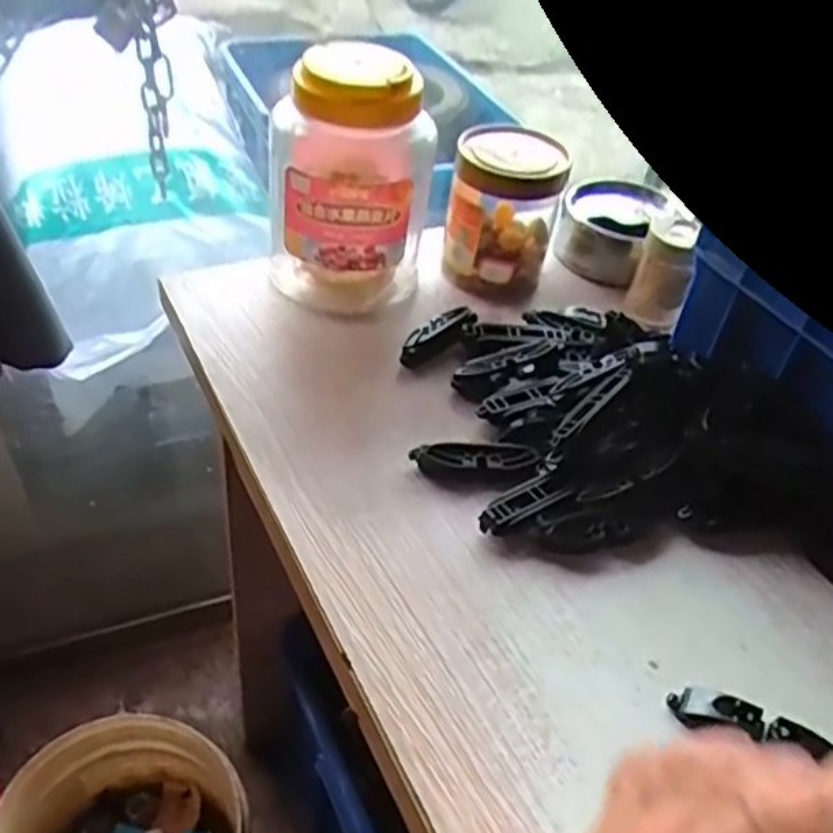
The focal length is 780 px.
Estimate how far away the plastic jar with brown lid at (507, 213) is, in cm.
61.9
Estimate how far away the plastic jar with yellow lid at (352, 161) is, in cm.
57.5
